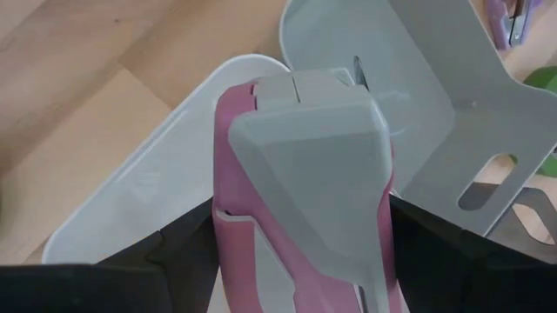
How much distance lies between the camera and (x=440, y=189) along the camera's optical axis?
0.765ft

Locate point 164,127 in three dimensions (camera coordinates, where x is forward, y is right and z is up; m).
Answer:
(0.127, -0.050, 0.014)

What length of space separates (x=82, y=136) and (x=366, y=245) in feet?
0.60

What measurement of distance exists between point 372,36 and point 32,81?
23.7 centimetres

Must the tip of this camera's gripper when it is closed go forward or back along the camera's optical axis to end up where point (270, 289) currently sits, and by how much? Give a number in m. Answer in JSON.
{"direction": "back", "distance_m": 0.029}

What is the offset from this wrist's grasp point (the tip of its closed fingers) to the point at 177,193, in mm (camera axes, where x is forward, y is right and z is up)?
(52, -67, -1)

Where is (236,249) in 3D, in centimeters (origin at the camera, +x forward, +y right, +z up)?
(7.5, -1.1, -2.4)

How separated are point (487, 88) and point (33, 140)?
1.063 feet

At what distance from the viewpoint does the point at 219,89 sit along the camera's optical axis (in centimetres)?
12.9

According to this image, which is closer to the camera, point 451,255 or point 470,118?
point 451,255

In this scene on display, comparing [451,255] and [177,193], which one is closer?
[451,255]

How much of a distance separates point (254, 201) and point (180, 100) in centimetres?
14.7

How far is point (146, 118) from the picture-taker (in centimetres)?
18.7

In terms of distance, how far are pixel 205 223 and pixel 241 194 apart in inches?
0.76

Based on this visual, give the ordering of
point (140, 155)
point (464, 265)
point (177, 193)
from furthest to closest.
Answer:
1. point (177, 193)
2. point (140, 155)
3. point (464, 265)

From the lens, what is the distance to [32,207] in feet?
0.57

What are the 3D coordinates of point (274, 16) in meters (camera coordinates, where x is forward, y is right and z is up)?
(0.203, -0.001, 0.103)

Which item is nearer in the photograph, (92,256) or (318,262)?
(318,262)

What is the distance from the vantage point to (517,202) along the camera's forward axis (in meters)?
0.22

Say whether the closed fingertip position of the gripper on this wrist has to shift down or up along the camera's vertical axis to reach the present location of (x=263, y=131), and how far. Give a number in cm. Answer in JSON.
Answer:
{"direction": "up", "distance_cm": 2.4}

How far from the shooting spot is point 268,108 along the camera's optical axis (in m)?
0.06

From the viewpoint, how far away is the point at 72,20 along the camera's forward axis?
0.17 meters

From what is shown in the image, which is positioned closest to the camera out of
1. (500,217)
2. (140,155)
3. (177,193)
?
(140,155)

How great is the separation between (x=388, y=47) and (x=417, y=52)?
3.0cm

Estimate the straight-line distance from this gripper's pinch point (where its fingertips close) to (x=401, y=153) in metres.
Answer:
0.18

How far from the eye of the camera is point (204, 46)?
0.19m

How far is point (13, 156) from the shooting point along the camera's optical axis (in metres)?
0.17
